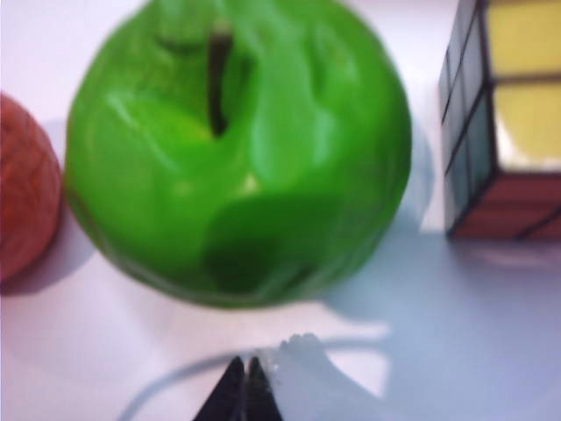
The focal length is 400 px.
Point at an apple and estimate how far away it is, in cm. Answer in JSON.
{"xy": [238, 153], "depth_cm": 6.9}
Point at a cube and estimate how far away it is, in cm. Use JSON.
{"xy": [500, 83], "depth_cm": 7.4}
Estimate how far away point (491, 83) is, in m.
0.07
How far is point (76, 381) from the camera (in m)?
0.14
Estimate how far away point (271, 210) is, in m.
0.07
